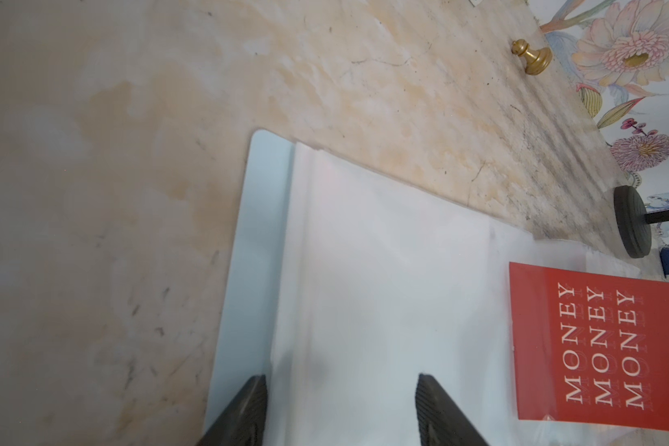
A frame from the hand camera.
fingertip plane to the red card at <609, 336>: 8 centimeters
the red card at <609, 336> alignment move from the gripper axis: 18 centimeters to the right, 6 centimeters down
